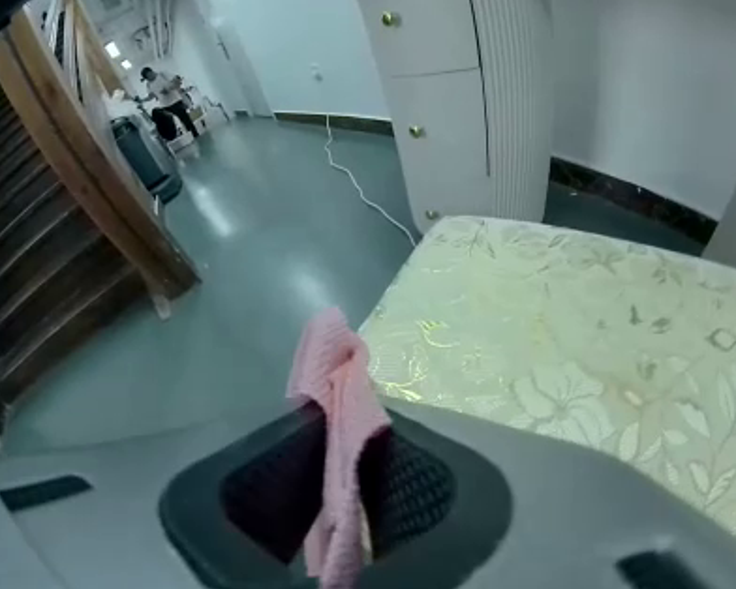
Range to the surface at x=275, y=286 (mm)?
Around 891 mm.
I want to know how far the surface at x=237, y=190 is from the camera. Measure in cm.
Approximately 150.5 cm.
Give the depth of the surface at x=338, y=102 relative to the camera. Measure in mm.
Approximately 1571 mm.
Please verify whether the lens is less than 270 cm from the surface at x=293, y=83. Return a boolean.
true
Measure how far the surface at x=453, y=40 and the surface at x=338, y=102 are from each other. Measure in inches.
roughly 59.8 in
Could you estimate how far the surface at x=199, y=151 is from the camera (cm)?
The depth is 267.2 cm.
